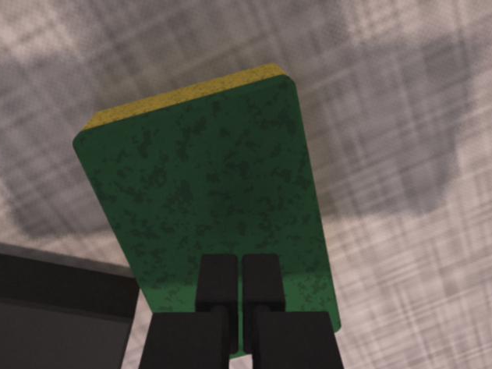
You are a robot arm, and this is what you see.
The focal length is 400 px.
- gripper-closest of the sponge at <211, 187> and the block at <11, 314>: the sponge
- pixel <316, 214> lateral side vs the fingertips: right
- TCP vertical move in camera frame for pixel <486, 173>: up
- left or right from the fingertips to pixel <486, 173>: right
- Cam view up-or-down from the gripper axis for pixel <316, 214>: up
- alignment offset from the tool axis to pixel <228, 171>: 0.3 cm left, 2.6 cm up
